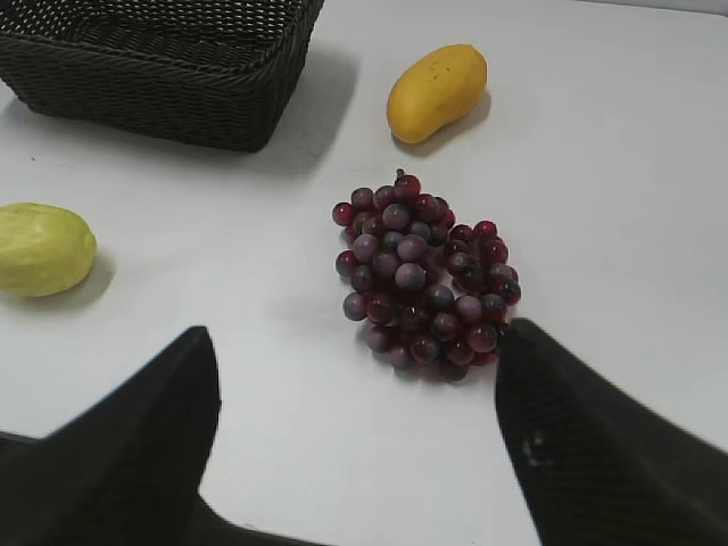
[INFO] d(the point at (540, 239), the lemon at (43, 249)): 35 centimeters.
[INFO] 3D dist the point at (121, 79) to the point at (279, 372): 27 centimeters.
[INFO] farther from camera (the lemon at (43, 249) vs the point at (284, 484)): The lemon at (43, 249).
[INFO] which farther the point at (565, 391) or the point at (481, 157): The point at (481, 157).
